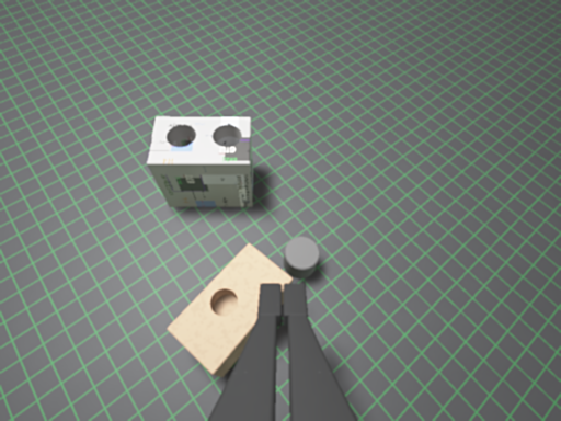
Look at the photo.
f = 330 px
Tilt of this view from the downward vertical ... 28 deg
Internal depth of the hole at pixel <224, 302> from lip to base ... 13 millimetres
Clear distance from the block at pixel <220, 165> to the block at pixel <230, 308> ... 47 millimetres
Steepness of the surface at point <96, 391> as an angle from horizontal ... 0 deg
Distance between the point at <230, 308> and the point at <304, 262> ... 53 millimetres
